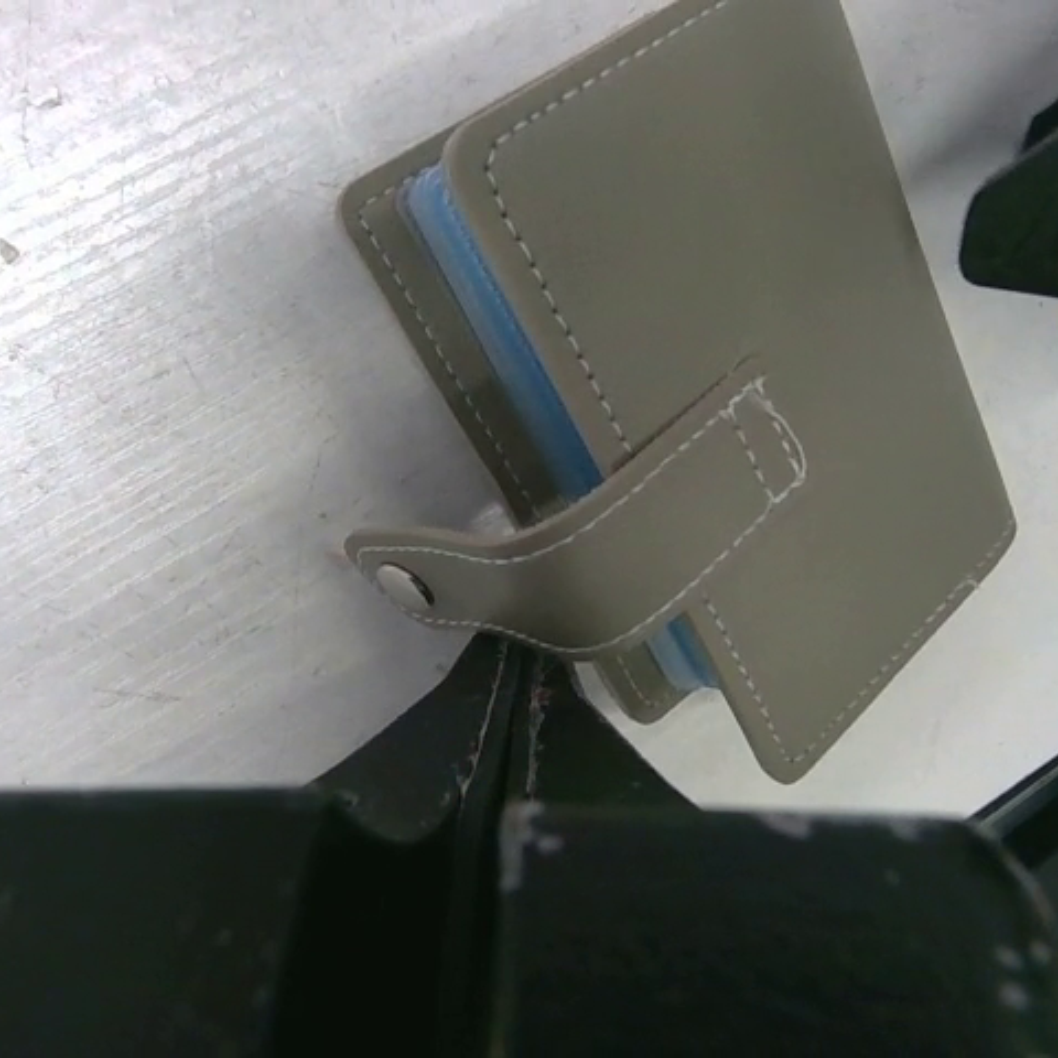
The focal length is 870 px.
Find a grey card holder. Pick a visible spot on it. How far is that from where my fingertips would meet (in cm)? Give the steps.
Where the fingertips would meet: at (523, 639), depth ≈ 14.9 cm
Grey card holder: at (682, 208), depth ≈ 10.7 cm
Ahead = object depth − fingertip depth = 10.7 − 14.9 = -4.2 cm
Right of the fingertips ≈ 2.1 cm
Down from the fingertips ≈ -5.8 cm
Total distance = √(ahead² + right² + down²) = √((-4.2)² + 2.1² + (-5.8)²) = 7.5 cm
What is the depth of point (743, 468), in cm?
11.5
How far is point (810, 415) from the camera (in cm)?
12.2
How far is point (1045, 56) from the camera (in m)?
0.15
